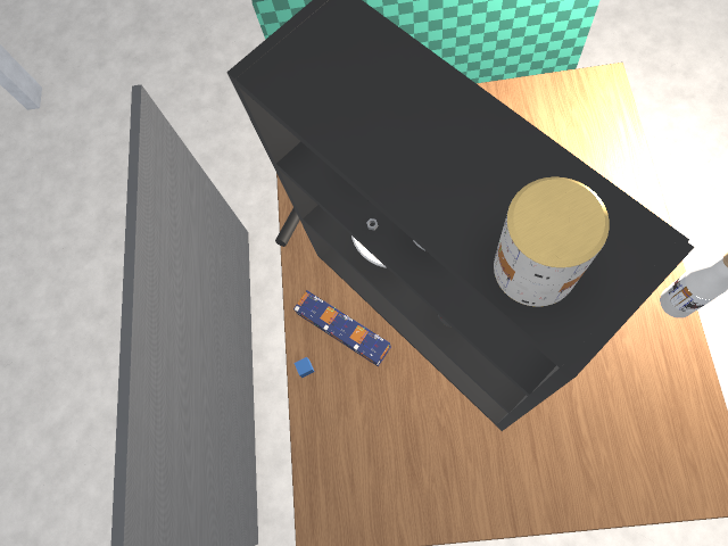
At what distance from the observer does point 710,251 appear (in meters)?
1.72

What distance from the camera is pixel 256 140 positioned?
2.01 meters

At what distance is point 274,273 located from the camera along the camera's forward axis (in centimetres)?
184.2

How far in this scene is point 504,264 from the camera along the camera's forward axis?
492 mm

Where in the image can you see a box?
[342, 328]

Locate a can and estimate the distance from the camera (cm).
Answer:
(549, 240), 43.6 cm

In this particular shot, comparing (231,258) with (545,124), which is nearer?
(545,124)

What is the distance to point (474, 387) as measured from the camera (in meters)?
1.05

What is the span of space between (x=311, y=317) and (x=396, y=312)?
0.522 feet

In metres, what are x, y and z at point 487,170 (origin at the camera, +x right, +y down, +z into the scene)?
(0.121, -0.101, 0.582)

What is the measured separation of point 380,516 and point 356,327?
0.33m

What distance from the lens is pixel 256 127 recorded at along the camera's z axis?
29.44 inches

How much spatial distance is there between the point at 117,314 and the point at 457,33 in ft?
4.22

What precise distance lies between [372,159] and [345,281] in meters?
0.57

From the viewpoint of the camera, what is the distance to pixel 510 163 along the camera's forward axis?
0.58 metres

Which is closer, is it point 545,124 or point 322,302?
point 322,302

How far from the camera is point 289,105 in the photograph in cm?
63.2

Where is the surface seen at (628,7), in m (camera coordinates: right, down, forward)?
(0.903, -0.907, 2.032)

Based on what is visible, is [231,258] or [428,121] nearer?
[428,121]
